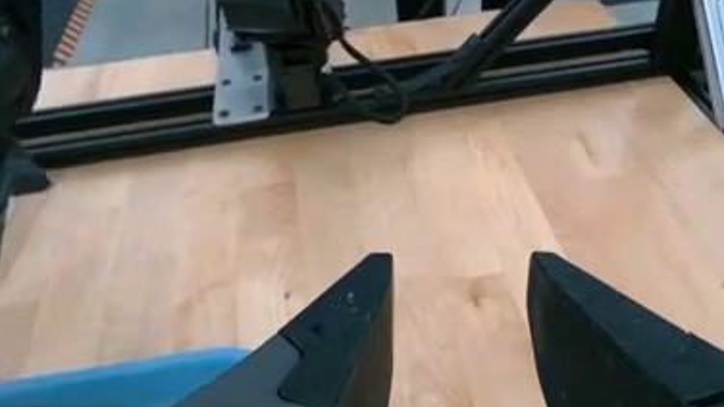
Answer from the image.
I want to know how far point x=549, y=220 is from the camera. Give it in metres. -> around 0.470 m
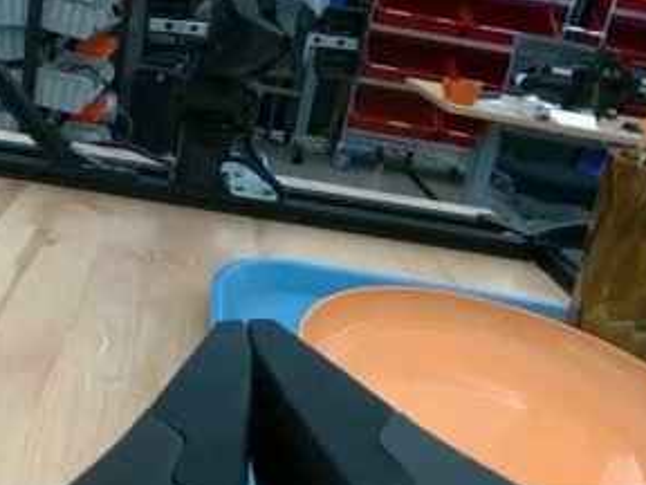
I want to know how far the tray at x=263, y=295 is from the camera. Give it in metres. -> around 0.564 m
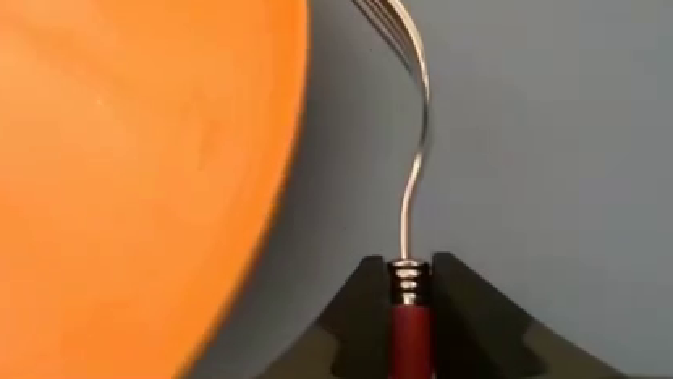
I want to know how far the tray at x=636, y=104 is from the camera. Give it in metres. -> around 0.124 m
